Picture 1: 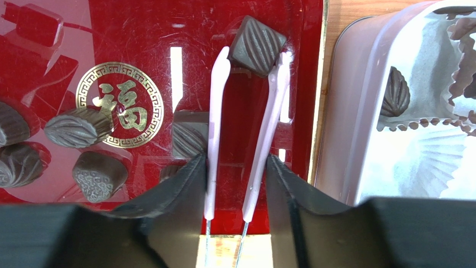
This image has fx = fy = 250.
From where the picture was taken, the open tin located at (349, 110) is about five inches away.
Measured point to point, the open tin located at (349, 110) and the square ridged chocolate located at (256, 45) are two inches apart.
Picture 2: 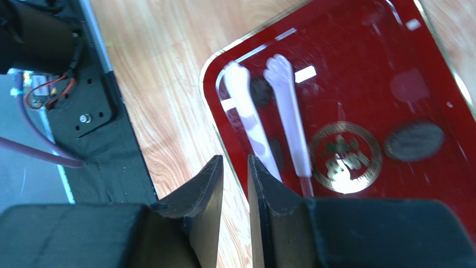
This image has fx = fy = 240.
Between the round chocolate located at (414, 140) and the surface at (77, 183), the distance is fourteen inches.
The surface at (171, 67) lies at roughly ten inches from the camera.
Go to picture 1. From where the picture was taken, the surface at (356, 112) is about five inches away.
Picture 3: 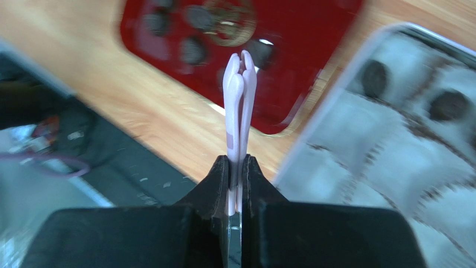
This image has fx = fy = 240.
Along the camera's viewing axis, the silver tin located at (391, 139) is eight inches out.
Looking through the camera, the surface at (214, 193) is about three inches away.
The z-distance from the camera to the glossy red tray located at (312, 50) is nine inches.
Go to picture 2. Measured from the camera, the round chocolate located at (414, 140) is seven inches away.
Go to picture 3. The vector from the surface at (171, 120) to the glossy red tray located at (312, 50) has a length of seven inches.
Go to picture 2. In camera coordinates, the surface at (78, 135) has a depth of eleven inches.
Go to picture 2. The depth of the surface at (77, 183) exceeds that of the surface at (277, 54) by three inches.
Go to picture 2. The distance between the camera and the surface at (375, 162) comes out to seven inches.
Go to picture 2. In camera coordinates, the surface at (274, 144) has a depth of eight inches.
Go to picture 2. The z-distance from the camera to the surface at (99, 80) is ten inches.
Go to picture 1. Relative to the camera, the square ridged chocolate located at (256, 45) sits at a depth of five inches.
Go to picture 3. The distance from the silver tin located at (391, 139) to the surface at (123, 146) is twelve inches.
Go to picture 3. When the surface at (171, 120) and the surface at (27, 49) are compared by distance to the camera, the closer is the surface at (171, 120).
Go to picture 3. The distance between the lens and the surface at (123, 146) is thirteen inches.
